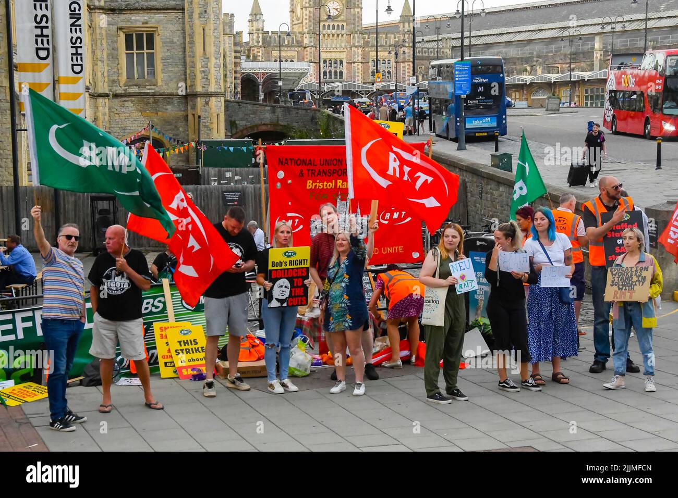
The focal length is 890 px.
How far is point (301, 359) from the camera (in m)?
9.164
